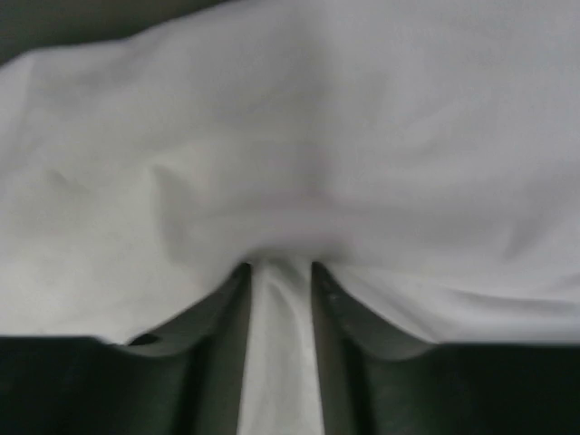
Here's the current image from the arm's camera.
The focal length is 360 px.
Operator: is the spot at (277, 228) behind the spot at (1, 314) depth-wise
Answer yes or no.
Robot: no
Operator: How far from the camera would you say the spot at (344, 227) is? No need to be exact.
Robot: roughly 5 inches
Operator: Answer this for the image: the spot at (129, 259) closer to the camera than the spot at (220, 411)? Answer yes or no.
Robot: no
Operator: How far is the spot at (1, 314) from the spot at (277, 228)? No need to be exact.
Robot: roughly 6 inches
Operator: Checking: how far is the spot at (260, 118) from my camera right now? No need to be exact.
Robot: roughly 5 inches
Operator: Can you tell how far the spot at (550, 119) is from the camera? No need to be exact.
Robot: roughly 5 inches
Operator: Straight-line distance, the spot at (220, 411) to the spot at (129, 259)? No need to be exact.
Robot: roughly 4 inches
Operator: how far is it the spot at (550, 119) to the spot at (344, 227)
No need to be exact.
Robot: roughly 3 inches
